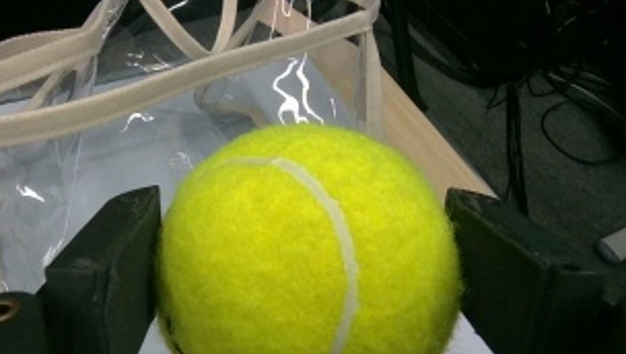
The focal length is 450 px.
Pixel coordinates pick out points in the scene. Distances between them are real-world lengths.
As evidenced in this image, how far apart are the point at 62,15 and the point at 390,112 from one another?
95.8 cm

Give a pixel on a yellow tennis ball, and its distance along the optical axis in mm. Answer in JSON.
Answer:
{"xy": [307, 276], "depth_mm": 73}

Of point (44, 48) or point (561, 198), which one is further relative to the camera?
point (561, 198)

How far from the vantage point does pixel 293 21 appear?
36.7 cm

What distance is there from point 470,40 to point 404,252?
1664 mm

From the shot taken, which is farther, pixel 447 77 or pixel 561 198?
pixel 447 77

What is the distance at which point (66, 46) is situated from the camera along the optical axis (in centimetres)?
18.2

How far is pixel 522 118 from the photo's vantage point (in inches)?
61.26

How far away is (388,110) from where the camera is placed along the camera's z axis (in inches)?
20.01

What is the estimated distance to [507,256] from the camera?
0.258 ft

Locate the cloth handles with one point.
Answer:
(138, 15)

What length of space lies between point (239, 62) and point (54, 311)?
5.80 inches

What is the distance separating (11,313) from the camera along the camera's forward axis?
5.7 centimetres

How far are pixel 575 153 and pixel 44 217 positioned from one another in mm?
1576

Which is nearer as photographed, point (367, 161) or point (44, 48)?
point (367, 161)

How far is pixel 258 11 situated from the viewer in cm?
36.4

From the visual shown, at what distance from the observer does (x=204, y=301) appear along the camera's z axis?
0.075 metres

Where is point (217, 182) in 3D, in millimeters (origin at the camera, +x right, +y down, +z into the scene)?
(-18, 1, 82)

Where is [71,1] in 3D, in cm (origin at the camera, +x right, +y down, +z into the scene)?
(-59.3, -43.3, 104.8)
